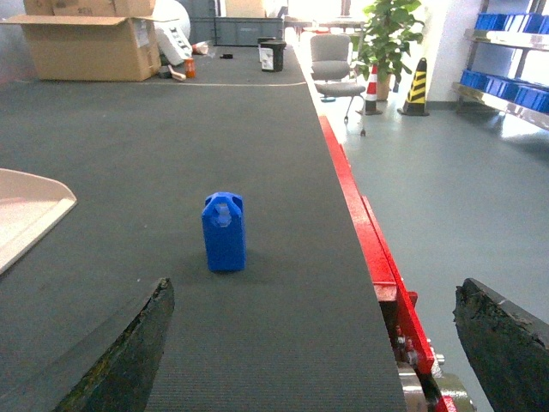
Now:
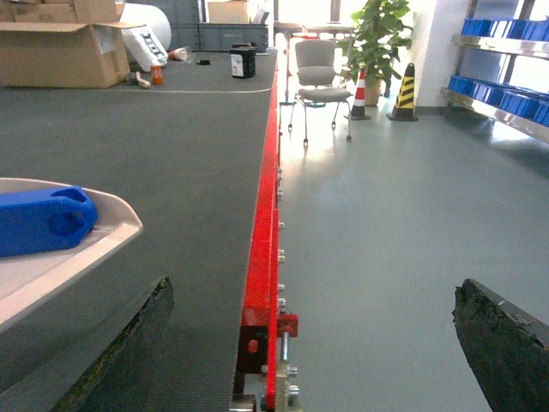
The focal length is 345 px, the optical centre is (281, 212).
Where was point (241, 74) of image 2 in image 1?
[271, 67]
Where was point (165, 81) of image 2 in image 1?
[197, 75]
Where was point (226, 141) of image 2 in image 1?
[282, 132]
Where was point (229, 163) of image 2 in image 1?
[294, 153]
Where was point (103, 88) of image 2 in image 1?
[139, 81]
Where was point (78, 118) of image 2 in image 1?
[129, 110]
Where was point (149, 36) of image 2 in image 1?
[175, 30]
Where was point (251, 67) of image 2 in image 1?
[280, 61]
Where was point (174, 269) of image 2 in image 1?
[288, 248]
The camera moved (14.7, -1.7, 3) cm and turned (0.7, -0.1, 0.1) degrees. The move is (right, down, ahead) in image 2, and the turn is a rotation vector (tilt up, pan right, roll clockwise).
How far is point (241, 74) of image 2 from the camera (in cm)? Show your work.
In image 1: (271, 67)
Lens distortion: small
Corrected for the turn = (271, 67) rotated by (-0.7, 0.1, -0.1) degrees = (271, 72)
Shift in x = 271 - 241 = 30 px
Pixels from centre = 271 - 281 = -10 px
Depth = (focal length * move right - pixels from centre * move ahead) / shift = (345 * 14.7 - (-10) * 3) / 30 = (5071.5 - (-30)) / 30 = 5101.5 / 30 = 170.1 cm
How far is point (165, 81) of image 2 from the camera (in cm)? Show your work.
In image 1: (197, 75)
Lens distortion: small
Corrected for the turn = (197, 75) rotated by (-0.7, 0.1, -0.1) degrees = (198, 80)
Shift in x = 198 - 165 = 33 px
Pixels from centre = 198 - 281 = -83 px
Depth = (focal length * move right - pixels from centre * move ahead) / shift = (345 * 14.7 - (-83) * 3) / 33 = (5071.5 - (-249)) / 33 = 5320.5 / 33 = 161.2 cm
